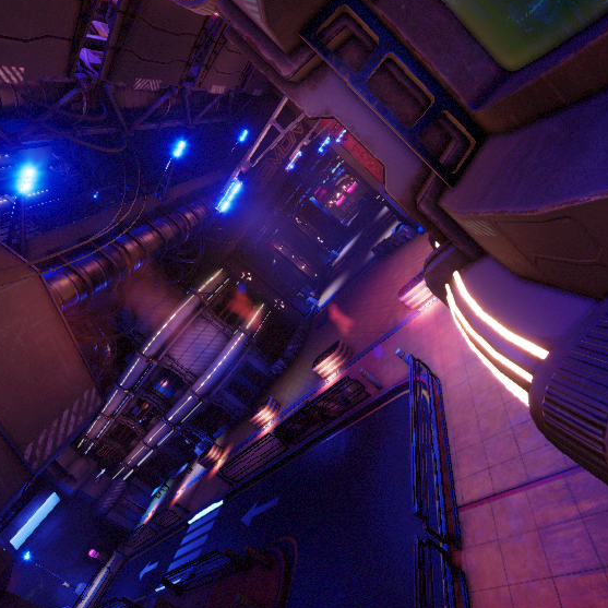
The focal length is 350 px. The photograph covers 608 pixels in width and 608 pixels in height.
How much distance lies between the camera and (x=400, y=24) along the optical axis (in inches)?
92.4

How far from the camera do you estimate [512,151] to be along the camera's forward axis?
207 centimetres

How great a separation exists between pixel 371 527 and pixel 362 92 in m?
9.70

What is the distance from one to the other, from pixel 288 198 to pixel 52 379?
934 inches

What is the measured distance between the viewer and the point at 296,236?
145 ft

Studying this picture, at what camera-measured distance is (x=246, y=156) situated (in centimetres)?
651

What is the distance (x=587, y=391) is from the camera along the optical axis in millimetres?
1454

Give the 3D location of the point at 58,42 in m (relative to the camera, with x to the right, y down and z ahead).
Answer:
(-5.35, -5.68, 7.74)

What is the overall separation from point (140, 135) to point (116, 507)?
32.6 metres

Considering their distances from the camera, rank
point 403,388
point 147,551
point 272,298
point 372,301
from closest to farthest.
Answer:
1. point 403,388
2. point 372,301
3. point 147,551
4. point 272,298

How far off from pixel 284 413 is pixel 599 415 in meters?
19.5

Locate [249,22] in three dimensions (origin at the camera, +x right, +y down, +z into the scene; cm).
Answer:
(-43, -218, 279)

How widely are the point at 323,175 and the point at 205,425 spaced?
2317 centimetres

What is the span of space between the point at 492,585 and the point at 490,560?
14.8 inches

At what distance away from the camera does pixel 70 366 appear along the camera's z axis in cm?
1064

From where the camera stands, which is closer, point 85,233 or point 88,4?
point 88,4

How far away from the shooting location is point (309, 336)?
91.2 ft

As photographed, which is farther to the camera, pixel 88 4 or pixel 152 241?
pixel 152 241

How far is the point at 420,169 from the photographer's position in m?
3.34

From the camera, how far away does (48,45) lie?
7.59 m

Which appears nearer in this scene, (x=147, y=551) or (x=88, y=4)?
(x=88, y=4)

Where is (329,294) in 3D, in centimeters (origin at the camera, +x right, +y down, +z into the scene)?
(235, -87, 3317)

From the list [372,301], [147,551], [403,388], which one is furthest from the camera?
[147,551]
